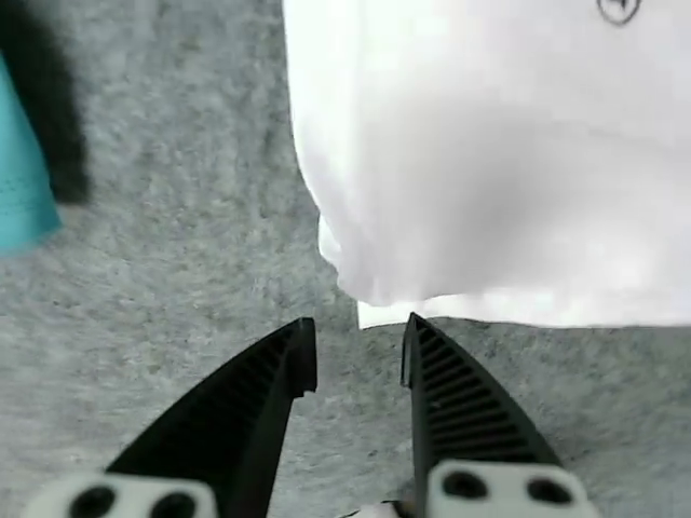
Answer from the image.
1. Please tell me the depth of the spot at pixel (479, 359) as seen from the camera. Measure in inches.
approx. 7.4 in
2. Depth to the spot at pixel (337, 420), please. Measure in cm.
approx. 20.3 cm
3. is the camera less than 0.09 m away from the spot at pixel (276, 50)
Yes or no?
no
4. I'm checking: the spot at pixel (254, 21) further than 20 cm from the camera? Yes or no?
no
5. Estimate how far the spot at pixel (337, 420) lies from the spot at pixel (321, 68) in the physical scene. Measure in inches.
approx. 5.5 in
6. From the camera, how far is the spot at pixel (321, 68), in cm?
approx. 13.0 cm
